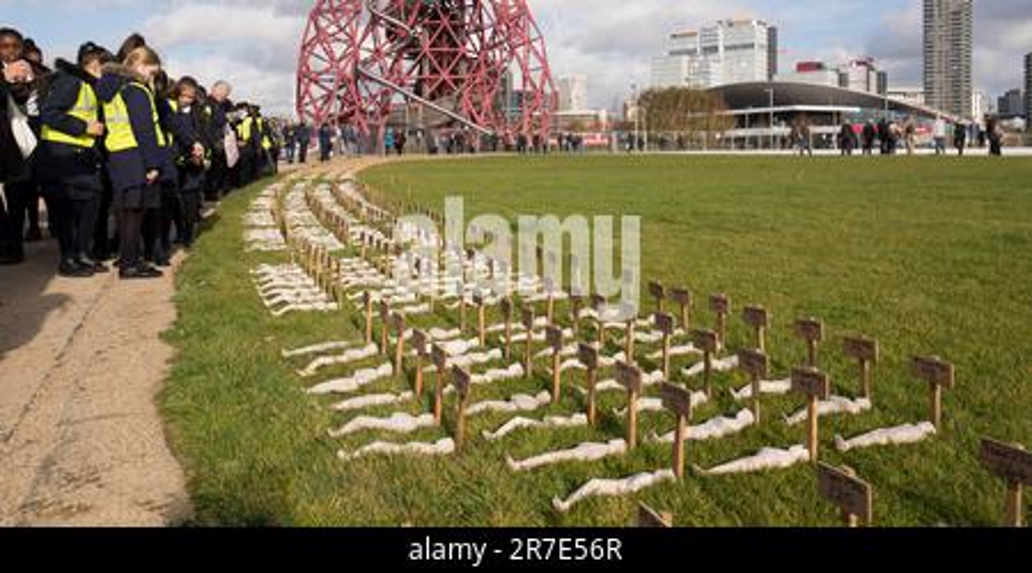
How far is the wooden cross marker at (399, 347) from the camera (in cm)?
516.2
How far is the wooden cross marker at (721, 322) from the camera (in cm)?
559.4
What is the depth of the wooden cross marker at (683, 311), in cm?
604.7
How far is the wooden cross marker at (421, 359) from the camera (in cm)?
466.0
